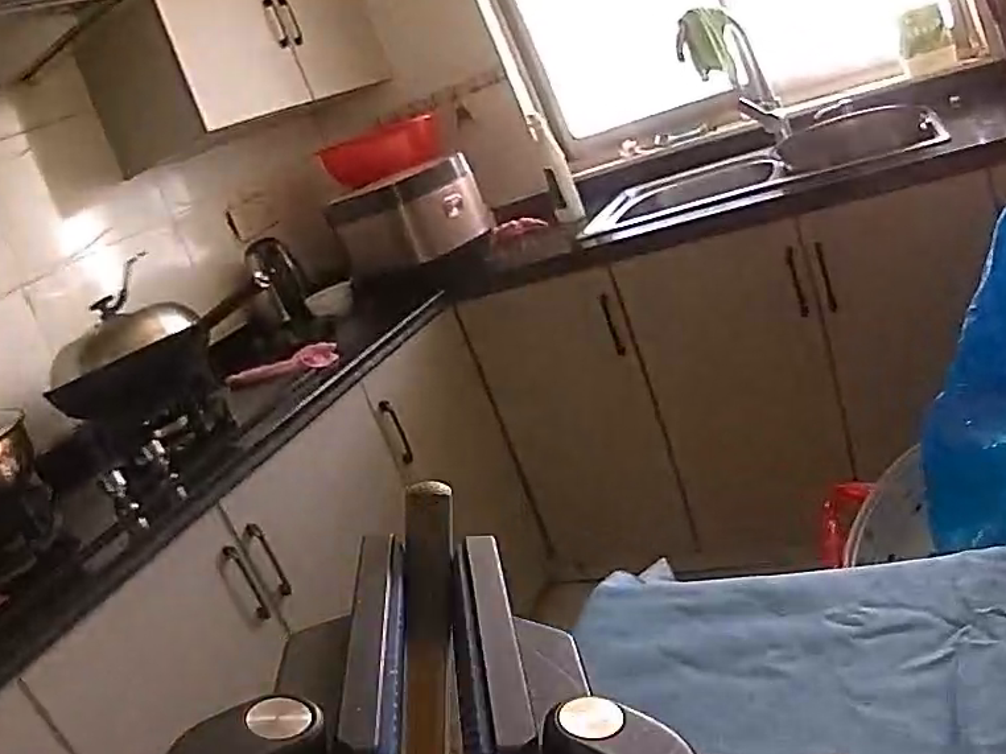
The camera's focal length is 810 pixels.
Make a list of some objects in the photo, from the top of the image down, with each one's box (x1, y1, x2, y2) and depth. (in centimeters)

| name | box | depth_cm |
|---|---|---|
| stainless steel sink | [584, 106, 949, 238] | 129.1 |
| red plastic basin | [316, 112, 442, 189] | 193.5 |
| silver rice cooker | [325, 153, 494, 281] | 161.0 |
| black electric kettle | [244, 236, 316, 331] | 186.0 |
| metal cooking pot | [48, 252, 215, 423] | 123.1 |
| black wok | [46, 320, 219, 425] | 128.1 |

